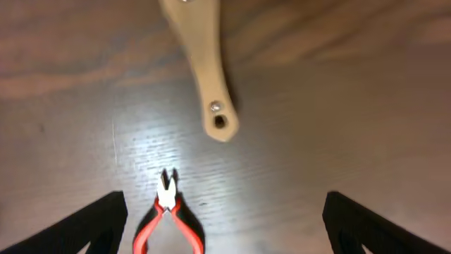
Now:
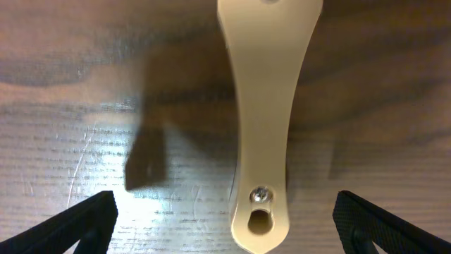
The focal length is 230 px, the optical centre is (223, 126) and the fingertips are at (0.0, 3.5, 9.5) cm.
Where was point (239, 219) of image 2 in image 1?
[208, 122]
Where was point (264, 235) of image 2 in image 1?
[224, 128]
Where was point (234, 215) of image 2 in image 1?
[204, 121]
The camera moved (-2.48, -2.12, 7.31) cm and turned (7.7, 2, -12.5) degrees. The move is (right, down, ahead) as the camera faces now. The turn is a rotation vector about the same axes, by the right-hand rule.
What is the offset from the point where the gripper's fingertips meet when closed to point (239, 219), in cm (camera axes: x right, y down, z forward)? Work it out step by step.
In image 1: (208, 122)
Lens distortion: small
Corrected for the turn = (208, 122) rotated by (-7.7, -2, 12.5) degrees = (198, 149)
Parallax in y = 149 − 219 = -70 px
Pixels from centre = 149 − 126 = 23 px
Depth = (focal length × move down − pixels from centre × move ahead) ÷ parallax = (230 × (-2.12) − 23 × 7.31) ÷ (-70) = (-487.6 − 168.13) ÷ (-70) = -655.73 ÷ (-70) = 9.4 cm
Right of the camera = (x − centre x) × depth ÷ focal length = (239 − 223) × 9.4 ÷ 230 = 0.7 cm
Down from the camera = (y − centre y) × depth ÷ focal length = (219 − 126) × 9.4 ÷ 230 = 3.8 cm
From the fingertips = (right, down, depth) − fingertips = (0.7, 3.8, 9.4) − (0.0, 3.5, 9.5) = (0.7, 0.3, -0.1) cm
Is that point where the fingertips would close? yes
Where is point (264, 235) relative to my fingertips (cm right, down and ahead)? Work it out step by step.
In image 1: (224, 128)
Lens distortion: small
Corrected for the turn = (224, 128) rotated by (-7.7, -2, 12.5) degrees = (212, 158)
Parallax in y = 158 − 235 = -77 px
Pixels from centre = 158 − 126 = 32 px
Depth = (focal length × move down − pixels from centre × move ahead) ÷ parallax = (230 × (-2.12) − 32 × 7.31) ÷ (-77) = (-487.6 − 233.92) ÷ (-77) = -721.52 ÷ (-77) = 9.4 cm
Right of the camera = (x − centre x) × depth ÷ focal length = (264 − 223) × 9.4 ÷ 230 = 1.7 cm
Down from the camera = (y − centre y) × depth ÷ focal length = (235 − 126) × 9.4 ÷ 230 = 4.5 cm
From the fingertips = (right, down, depth) − fingertips = (1.7, 4.5, 9.4) − (0.0, 3.5, 9.5) = (1.7, 1.0, -0.1) cm
Is that point where the fingertips would close? yes
